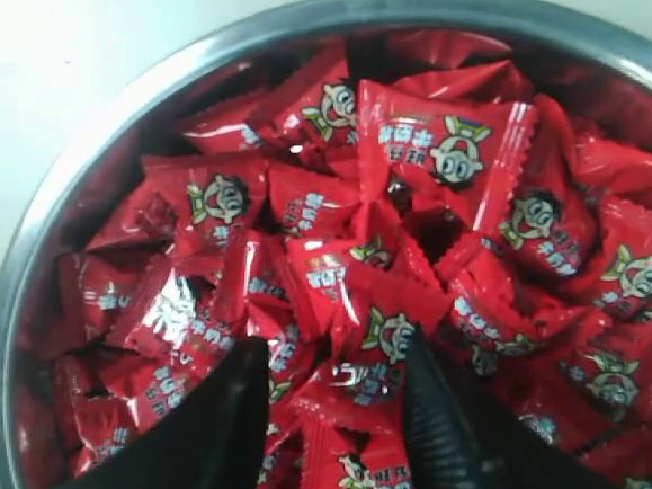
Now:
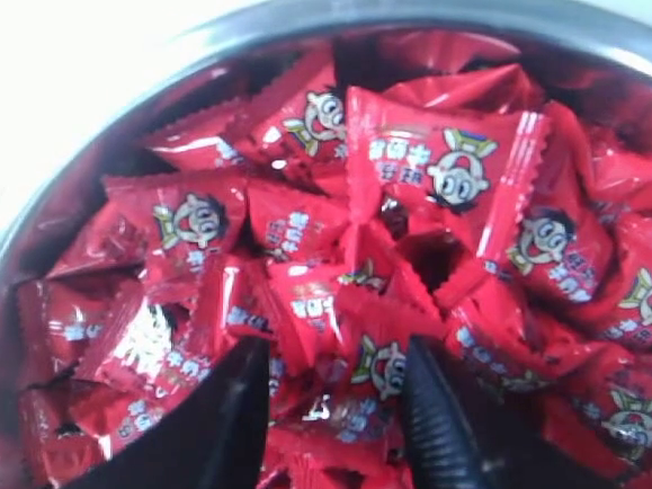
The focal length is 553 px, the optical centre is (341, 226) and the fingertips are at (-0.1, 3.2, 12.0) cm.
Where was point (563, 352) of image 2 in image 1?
[550, 316]
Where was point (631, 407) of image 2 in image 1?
[612, 369]
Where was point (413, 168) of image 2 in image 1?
[418, 150]
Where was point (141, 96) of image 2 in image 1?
[174, 86]
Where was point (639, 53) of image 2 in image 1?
[616, 53]
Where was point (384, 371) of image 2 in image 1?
[392, 339]
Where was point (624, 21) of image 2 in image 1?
[603, 25]
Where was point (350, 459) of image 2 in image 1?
[360, 420]
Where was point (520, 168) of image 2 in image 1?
[511, 152]
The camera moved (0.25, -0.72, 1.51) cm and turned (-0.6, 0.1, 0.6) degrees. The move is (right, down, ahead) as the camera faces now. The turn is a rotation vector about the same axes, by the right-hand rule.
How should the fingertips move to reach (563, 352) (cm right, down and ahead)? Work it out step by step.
Match in image 1: (550, 316)
Lens distortion: small
Without the rotation = (550, 316) rotated by (0.6, -0.1, -0.6) degrees = (549, 308)
Shift in y = 308 − 352 = -44 px
Pixels from centre = 308 − 226 = 82 px
Depth = (focal length × move down − pixels from centre × move ahead) ÷ shift = (553 × (-0.72) − 82 × 1.51) ÷ (-44) = (-398.16 − 123.82) ÷ (-44) = -521.98 ÷ (-44) = 11.9 cm
Right of the camera = (x − centre x) × depth ÷ focal length = (563 − 341) × 11.9 ÷ 553 = 4.8 cm
Down from the camera = (y − centre y) × depth ÷ focal length = (352 − 226) × 11.9 ÷ 553 = 2.7 cm
Offset = (right, down, depth) − fingertips = (4.8, 2.7, 11.9) − (-0.1, 3.2, 12.0) = (4.9, -0.5, -0.1) cm
Between the fingers? maybe
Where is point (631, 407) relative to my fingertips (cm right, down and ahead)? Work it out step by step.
Match in image 1: (612, 369)
Lens distortion: small
Without the rotation = (612, 369) rotated by (0.6, -0.1, -0.6) degrees = (612, 360)
Shift in y = 360 − 407 = -47 px
Pixels from centre = 360 − 226 = 134 px
Depth = (focal length × move down − pixels from centre × move ahead) ÷ shift = (553 × (-0.72) − 134 × 1.51) ÷ (-47) = (-398.16 − 202.34) ÷ (-47) = -600.5 ÷ (-47) = 12.8 cm
Right of the camera = (x − centre x) × depth ÷ focal length = (631 − 341) × 12.8 ÷ 553 = 6.7 cm
Down from the camera = (y − centre y) × depth ÷ focal length = (407 − 226) × 12.8 ÷ 553 = 4.2 cm
Offset = (right, down, depth) − fingertips = (6.7, 4.2, 12.8) − (-0.1, 3.2, 12.0) = (6.8, 1.0, 0.8) cm
Between the fingers? no
